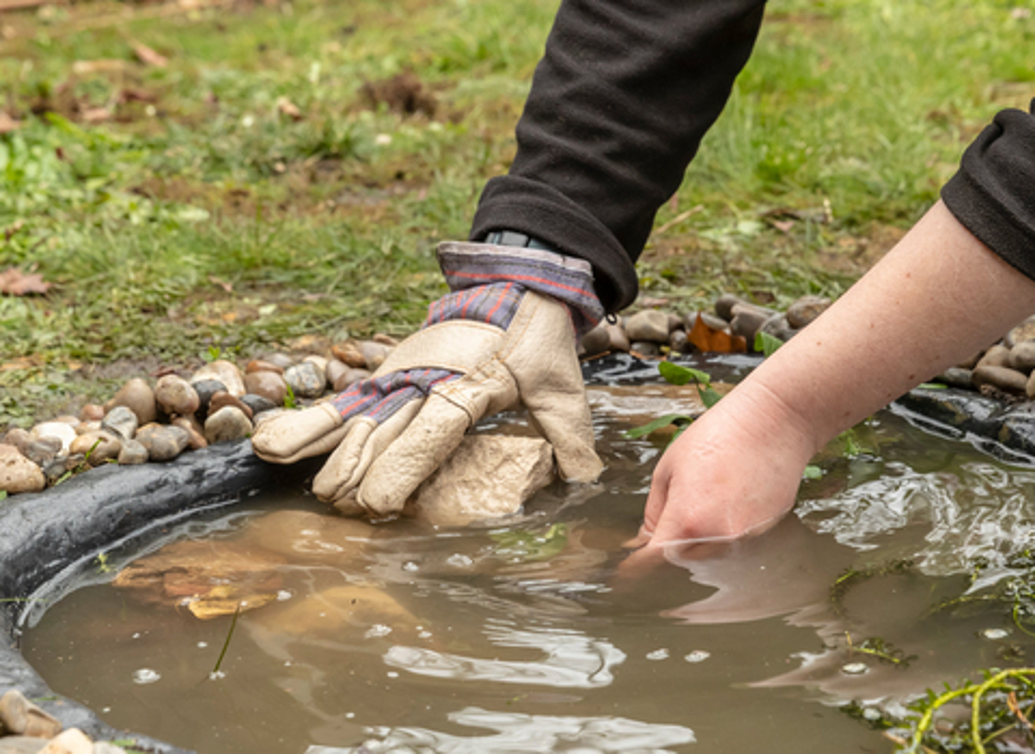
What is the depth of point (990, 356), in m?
2.15
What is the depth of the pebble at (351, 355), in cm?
230.3
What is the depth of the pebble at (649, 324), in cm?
248.8
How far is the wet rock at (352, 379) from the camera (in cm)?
225.4
